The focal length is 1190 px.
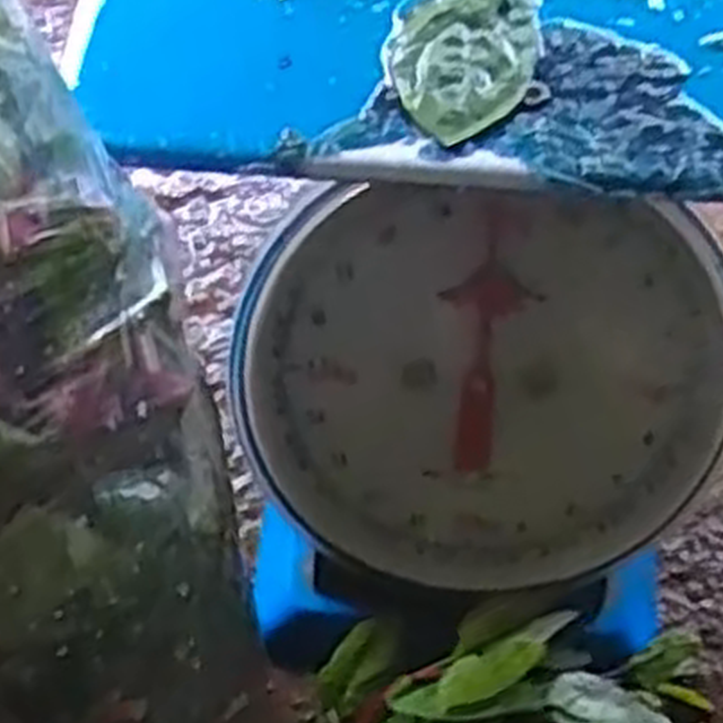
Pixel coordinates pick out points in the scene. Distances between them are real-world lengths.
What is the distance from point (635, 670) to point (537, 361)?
15.4cm

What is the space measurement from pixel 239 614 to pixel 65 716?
0.331 ft

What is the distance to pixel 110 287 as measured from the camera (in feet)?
0.826

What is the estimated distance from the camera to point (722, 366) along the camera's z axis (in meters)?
0.497

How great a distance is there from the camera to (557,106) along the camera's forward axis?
38.0 cm

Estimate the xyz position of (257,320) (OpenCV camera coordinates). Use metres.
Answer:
(-0.044, -0.017, 0.499)

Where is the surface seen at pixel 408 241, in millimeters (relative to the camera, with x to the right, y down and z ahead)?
(18, -47, 483)

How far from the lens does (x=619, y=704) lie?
1.764ft

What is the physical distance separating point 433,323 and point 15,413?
0.283 m

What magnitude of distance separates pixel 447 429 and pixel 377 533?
61 millimetres

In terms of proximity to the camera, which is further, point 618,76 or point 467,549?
point 467,549

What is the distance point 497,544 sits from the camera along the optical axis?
0.538 metres

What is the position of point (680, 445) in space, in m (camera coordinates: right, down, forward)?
(0.133, 0.036, 0.510)

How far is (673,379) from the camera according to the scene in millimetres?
503

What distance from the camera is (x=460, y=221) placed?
0.478m

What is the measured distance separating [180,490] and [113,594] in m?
0.036

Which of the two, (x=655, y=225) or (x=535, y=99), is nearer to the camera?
(x=535, y=99)

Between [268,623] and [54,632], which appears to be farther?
[268,623]

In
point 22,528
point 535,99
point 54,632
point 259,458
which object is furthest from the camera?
point 259,458

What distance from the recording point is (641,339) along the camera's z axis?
49.8 centimetres

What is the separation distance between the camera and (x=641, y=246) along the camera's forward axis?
47.8 centimetres

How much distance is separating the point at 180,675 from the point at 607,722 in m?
0.236

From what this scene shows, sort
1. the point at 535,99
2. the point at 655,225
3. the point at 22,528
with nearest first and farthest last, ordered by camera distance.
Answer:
1. the point at 22,528
2. the point at 535,99
3. the point at 655,225
